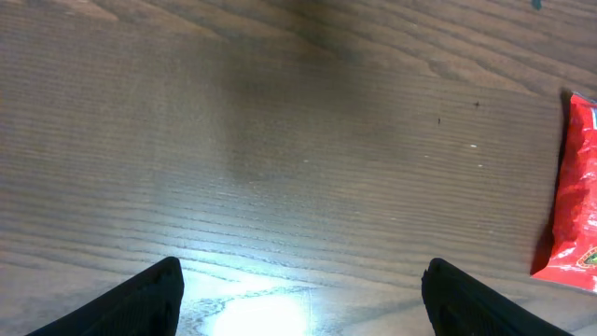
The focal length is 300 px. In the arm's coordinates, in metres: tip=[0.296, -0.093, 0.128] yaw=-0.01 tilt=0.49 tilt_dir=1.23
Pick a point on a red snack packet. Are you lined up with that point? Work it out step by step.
Red snack packet: pixel (571, 269)
Spot straight below the gripper: (268, 214)
Offset right in the picture: about 0.267 m
Offset up in the picture: about -0.052 m
Picture right, in the arm's axes = (cos(yaw), sin(yaw)) = (cos(-0.01), sin(-0.01)) = (1.000, -0.010)
Picture up, in the arm's axes = (-sin(yaw), cos(yaw)) = (0.010, 1.000)
Move = offset right * picture right + offset up * picture up = 0.267 * (1.000, -0.010) + (-0.052) * (0.010, 1.000) = (0.266, -0.055) m
Goal = tip + move = (0.296, -0.093) + (0.266, -0.055) = (0.562, -0.148) m
Length of the move = sqrt(0.266^2 + (-0.055)^2) = 0.272 m
Lined up (within 0.02 m)? 0.272 >= 0.02, so no
